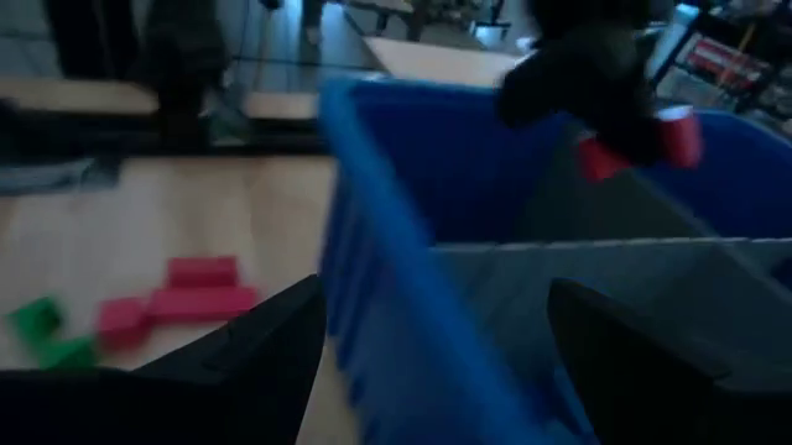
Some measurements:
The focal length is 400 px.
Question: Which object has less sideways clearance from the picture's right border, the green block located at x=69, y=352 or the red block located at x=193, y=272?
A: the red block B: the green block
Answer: A

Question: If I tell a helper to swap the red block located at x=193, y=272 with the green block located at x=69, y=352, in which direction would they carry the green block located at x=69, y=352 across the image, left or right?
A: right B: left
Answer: A

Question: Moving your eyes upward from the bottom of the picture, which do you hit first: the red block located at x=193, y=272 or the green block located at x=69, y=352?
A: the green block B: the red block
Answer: A

